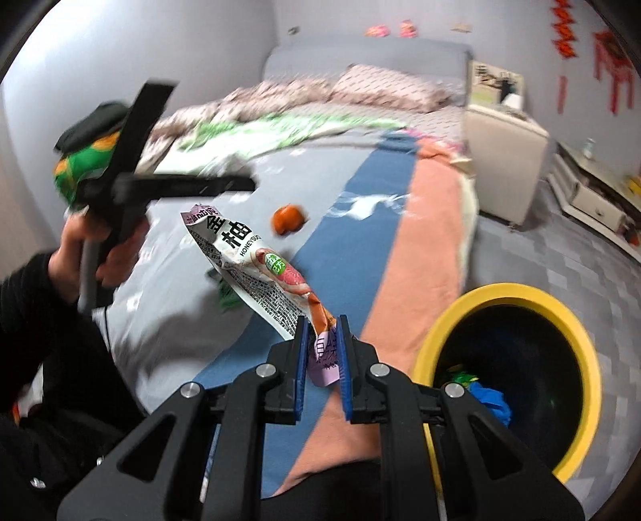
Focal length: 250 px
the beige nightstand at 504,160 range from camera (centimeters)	89
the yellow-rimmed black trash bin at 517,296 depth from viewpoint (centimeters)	23
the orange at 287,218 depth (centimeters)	40
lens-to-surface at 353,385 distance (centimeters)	7
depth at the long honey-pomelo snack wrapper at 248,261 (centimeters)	13
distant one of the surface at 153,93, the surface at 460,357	surface at 460,357
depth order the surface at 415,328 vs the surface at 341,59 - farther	surface at 341,59
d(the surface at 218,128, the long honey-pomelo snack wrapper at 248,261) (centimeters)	129
